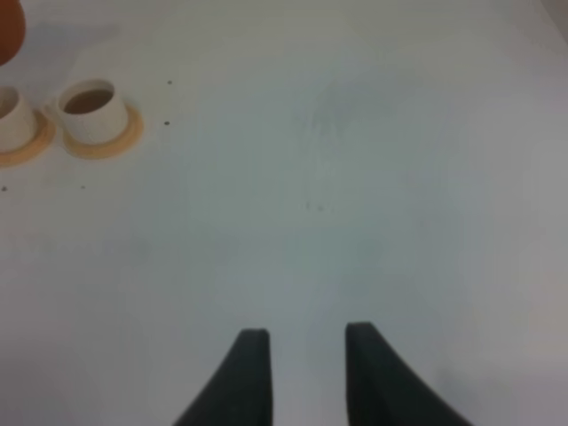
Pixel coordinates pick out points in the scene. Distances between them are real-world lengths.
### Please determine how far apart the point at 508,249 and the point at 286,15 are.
34.8 centimetres.

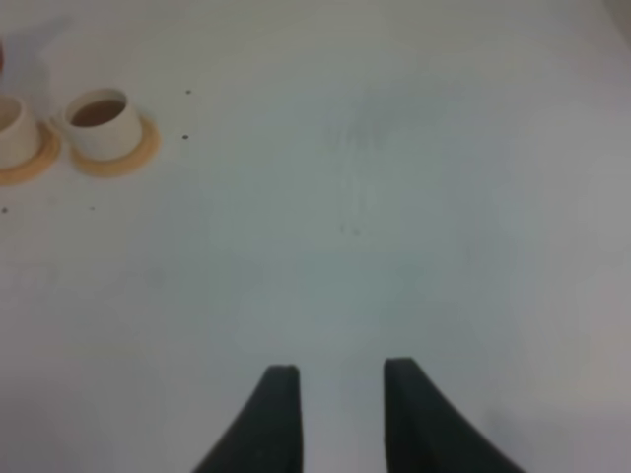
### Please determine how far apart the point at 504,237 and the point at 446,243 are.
3.9 centimetres.

